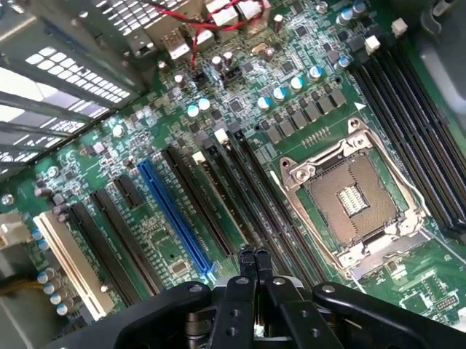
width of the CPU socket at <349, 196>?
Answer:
The estimated width of the CPU socket at <349, 196> is 7.8 cm.
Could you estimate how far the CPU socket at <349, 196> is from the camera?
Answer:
The z-distance from the camera to the CPU socket at <349, 196> is 20.5 cm.
